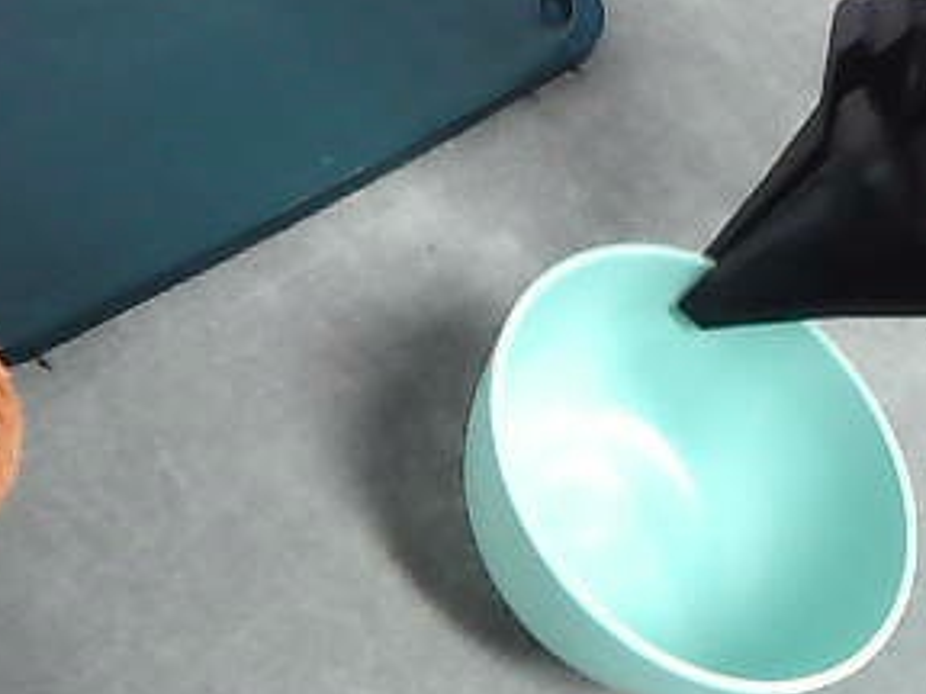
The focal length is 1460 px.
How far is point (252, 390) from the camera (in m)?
0.388
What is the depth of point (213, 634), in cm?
35.1
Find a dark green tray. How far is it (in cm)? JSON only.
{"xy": [101, 11], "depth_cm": 42.5}
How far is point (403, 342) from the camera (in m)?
0.414
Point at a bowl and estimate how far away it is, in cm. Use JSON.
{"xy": [692, 480], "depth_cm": 41.5}
